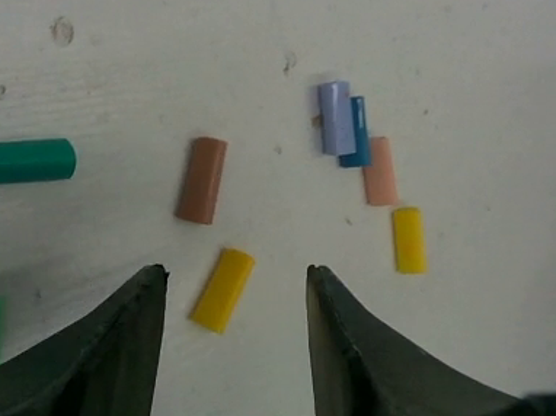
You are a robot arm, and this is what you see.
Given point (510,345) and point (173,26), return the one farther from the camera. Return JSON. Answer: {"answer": "point (510,345)"}
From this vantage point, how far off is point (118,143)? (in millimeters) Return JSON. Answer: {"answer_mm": 187}
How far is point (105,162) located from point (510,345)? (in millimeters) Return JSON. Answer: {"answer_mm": 264}
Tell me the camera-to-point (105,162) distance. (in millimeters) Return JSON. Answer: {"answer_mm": 184}
